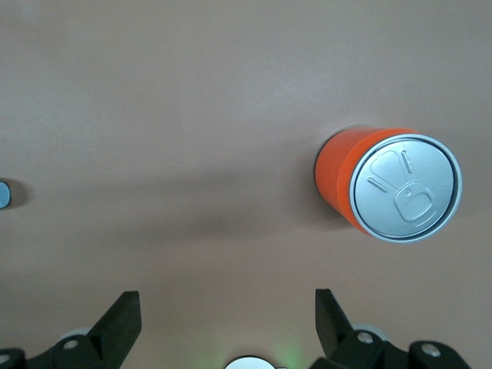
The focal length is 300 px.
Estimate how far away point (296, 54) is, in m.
0.585
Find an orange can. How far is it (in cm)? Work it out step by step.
Position in the image: (392, 180)
Endpoints: (366, 232), (409, 129)
Apparent size = √((409 − 366)² + (232 − 129)²) = 112 px
Actual size ≈ 16.1 cm
Distance from the camera = focal length × actual size / apparent size = 300 × 16.1 / 112 = 43.1 cm
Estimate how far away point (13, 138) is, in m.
0.631
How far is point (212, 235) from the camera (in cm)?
66.8
